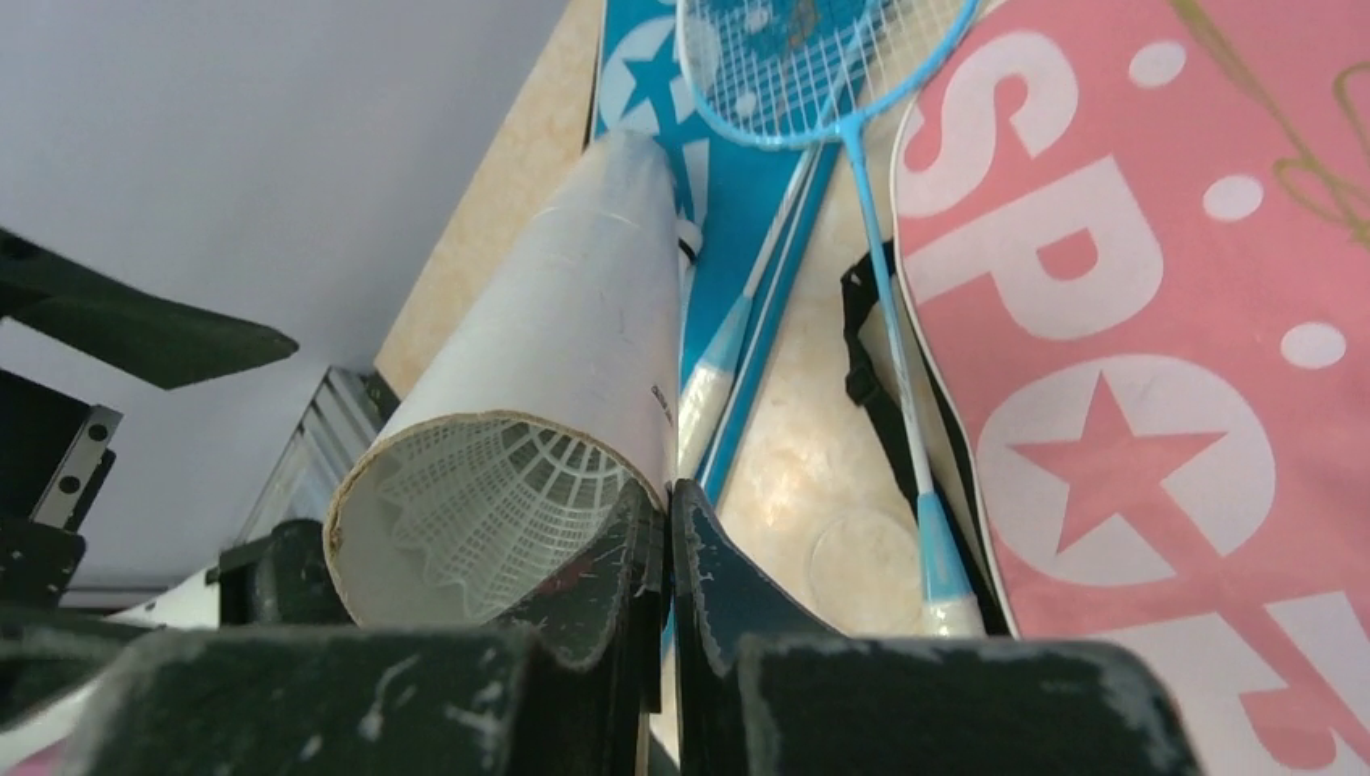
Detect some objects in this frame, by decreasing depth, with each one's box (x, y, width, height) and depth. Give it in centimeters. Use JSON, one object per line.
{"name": "blue badminton racket", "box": [677, 0, 307, 635], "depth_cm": 43.9}
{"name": "pink racket bag", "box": [893, 0, 477, 776], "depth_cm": 29.4}

